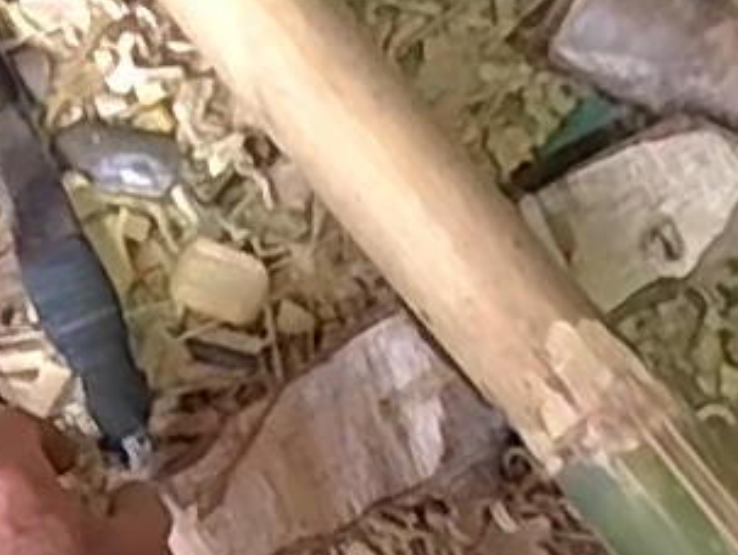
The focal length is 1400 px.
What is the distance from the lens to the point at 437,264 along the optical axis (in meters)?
0.592

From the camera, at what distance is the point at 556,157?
28.55 inches

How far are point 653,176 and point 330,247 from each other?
15.7 cm

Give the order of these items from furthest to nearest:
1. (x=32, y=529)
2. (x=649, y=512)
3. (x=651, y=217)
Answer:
(x=651, y=217)
(x=649, y=512)
(x=32, y=529)

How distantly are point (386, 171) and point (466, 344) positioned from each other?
0.265 ft

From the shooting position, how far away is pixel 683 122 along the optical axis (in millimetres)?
691

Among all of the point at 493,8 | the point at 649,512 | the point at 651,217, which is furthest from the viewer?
the point at 493,8

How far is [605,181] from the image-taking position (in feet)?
2.213

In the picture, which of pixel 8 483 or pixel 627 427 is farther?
pixel 627 427

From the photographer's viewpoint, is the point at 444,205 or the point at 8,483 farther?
the point at 444,205

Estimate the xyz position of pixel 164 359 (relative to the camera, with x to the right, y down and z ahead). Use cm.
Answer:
(-9.7, 3.9, 65.5)

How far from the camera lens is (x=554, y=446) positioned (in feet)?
1.915

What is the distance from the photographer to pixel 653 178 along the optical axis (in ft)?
2.208

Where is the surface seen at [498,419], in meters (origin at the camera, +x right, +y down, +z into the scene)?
(0.055, 0.062, 0.613)

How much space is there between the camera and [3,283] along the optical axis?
25.84 inches

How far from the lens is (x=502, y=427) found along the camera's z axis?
615 mm

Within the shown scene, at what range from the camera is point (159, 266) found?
665 millimetres

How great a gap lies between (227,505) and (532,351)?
5.51 inches

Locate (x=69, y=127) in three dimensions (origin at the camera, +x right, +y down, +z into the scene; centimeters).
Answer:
(-14.9, -7.5, 68.5)

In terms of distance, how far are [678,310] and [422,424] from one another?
0.162 m

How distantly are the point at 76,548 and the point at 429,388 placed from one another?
20.6 cm

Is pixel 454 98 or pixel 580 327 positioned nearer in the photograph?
pixel 580 327

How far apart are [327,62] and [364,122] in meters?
0.033
